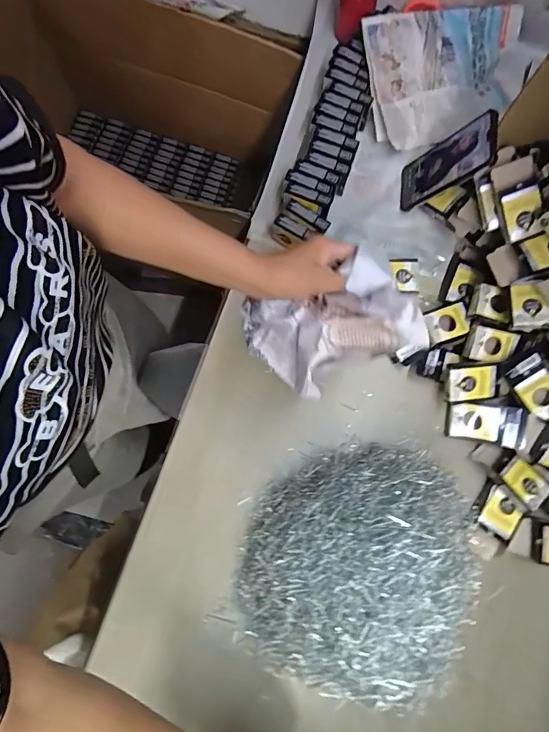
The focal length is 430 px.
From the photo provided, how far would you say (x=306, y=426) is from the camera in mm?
630

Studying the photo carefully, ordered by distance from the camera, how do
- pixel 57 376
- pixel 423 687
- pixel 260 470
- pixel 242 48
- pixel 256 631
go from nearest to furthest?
1. pixel 57 376
2. pixel 423 687
3. pixel 256 631
4. pixel 260 470
5. pixel 242 48

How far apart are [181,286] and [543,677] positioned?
4.131 feet

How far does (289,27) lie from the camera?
2.741ft

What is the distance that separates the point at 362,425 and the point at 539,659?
0.404m

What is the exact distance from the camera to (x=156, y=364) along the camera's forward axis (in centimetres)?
72.5

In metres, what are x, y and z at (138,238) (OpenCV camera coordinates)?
(-0.137, -0.128, 0.429)

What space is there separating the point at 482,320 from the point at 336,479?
0.997 ft

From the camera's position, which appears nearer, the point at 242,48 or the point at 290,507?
the point at 290,507

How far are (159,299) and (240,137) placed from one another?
1.973 ft

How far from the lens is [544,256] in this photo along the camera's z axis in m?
0.559

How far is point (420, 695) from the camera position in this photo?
1.447ft

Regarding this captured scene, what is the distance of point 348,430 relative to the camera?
2.042 ft

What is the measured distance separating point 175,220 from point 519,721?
0.770 m

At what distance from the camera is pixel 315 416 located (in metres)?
0.632

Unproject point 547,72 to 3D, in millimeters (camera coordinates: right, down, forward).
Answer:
(320, -344, 503)

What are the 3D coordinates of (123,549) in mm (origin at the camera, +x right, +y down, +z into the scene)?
(-345, 419, 979)

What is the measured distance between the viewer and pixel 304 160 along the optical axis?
0.647 metres

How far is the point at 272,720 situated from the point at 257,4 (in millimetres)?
1194

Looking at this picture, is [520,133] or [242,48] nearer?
[520,133]

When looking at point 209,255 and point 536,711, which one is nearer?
point 209,255

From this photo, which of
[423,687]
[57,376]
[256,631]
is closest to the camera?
[57,376]

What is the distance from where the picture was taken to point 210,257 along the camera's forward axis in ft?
1.431
